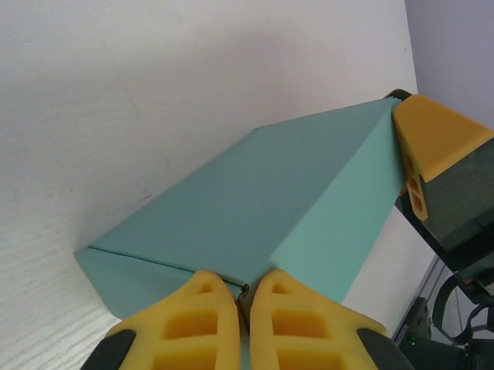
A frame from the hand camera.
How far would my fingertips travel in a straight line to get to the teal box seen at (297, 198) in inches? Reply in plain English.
1.5 inches in a straight line.

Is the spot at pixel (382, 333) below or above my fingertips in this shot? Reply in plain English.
The spot at pixel (382, 333) appears below the fingertips in the shot.

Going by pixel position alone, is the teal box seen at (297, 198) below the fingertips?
No.

